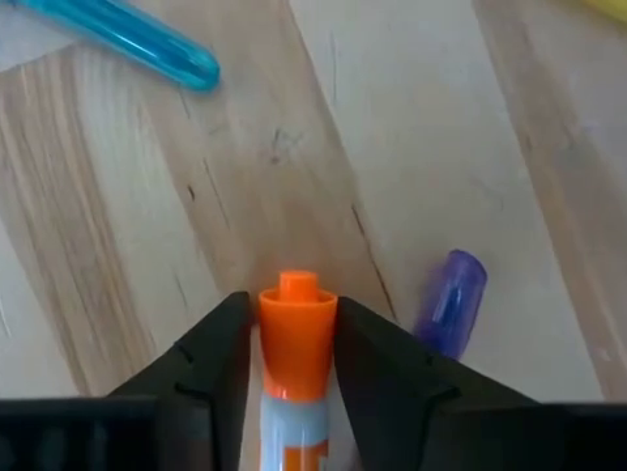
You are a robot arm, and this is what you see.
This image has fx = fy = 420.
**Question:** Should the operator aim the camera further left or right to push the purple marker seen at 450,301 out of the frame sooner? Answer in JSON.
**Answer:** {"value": "left"}

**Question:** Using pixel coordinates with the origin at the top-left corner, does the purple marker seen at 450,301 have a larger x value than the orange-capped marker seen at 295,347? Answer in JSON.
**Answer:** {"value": "yes"}

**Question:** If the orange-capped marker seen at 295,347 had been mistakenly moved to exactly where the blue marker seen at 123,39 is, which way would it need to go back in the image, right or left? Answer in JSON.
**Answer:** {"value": "right"}

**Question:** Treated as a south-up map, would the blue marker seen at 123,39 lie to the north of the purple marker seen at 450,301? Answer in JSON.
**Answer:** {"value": "no"}

